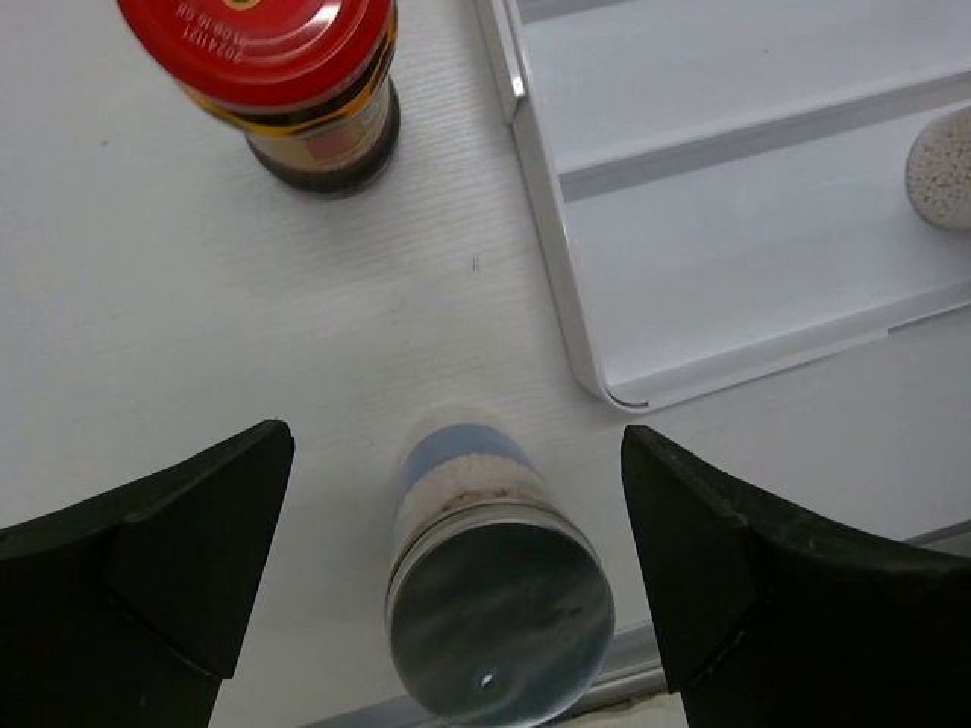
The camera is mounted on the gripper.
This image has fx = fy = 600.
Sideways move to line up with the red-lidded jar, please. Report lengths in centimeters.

The horizontal offset in the image from the tool tip to the red-lidded jar is 3.8 cm to the left.

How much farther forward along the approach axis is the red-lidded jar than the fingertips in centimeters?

The fingertips would come level with the red-lidded jar after a forward move of 6.2 cm.

